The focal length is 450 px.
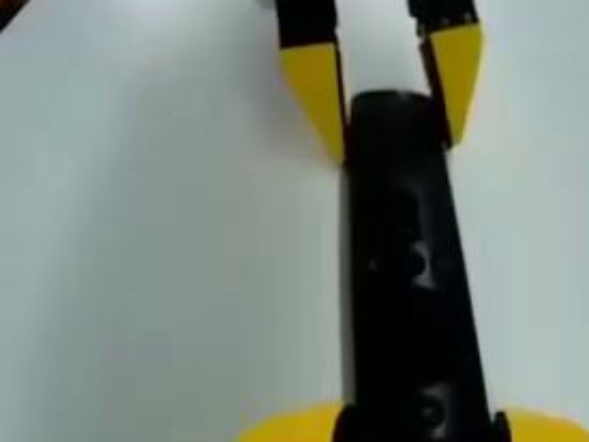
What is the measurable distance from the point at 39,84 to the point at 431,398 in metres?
0.283

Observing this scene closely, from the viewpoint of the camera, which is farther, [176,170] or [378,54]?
[378,54]

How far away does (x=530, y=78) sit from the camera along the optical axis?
0.662 ft

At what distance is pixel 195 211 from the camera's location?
0.180 meters

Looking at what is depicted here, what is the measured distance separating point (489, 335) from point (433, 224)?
1.68 inches

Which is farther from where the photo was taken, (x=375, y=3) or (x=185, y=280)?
(x=375, y=3)

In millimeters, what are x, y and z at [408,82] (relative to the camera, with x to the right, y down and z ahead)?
(53, -67, 207)

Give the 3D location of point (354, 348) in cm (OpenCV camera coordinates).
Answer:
(1.6, 3.6, 12.3)

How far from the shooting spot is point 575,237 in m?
0.149

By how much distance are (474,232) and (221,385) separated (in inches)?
4.11

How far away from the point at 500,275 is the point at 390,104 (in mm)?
81

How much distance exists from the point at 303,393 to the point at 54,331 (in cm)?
10.1

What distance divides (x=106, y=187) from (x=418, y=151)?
137 millimetres

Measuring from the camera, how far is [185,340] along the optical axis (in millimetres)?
150

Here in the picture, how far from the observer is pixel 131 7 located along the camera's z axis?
291 millimetres

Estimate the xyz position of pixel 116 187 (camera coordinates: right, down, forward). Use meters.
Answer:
(-0.081, -0.013, 0.193)

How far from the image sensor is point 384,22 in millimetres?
239

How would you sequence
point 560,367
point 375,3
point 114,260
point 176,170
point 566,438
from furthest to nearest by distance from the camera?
1. point 375,3
2. point 176,170
3. point 114,260
4. point 560,367
5. point 566,438

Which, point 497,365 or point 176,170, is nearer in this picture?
point 497,365

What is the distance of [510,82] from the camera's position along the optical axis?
0.201 metres

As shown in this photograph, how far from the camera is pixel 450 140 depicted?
0.550ft

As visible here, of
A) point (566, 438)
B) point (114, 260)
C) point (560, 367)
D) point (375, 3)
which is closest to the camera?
point (566, 438)

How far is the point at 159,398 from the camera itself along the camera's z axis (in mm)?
140
